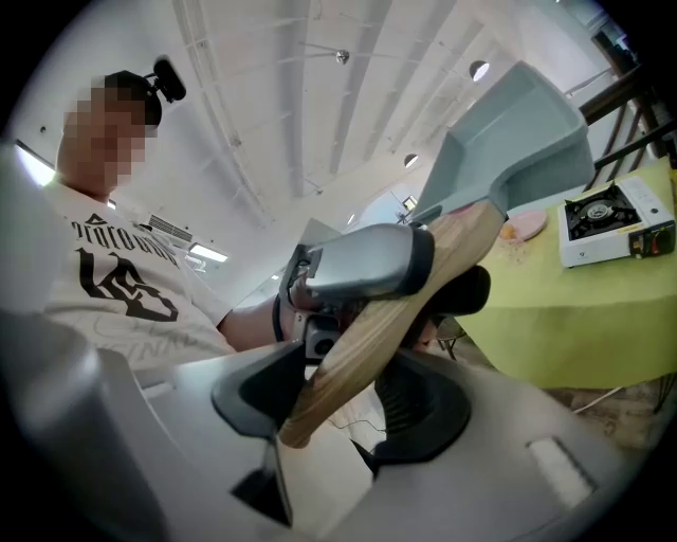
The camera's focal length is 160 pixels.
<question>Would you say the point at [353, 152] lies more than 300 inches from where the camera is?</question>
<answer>no</answer>
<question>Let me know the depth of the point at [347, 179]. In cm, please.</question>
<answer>503.7</answer>
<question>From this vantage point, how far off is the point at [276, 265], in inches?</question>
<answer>184.0</answer>
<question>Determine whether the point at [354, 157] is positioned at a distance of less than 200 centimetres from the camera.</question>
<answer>no</answer>
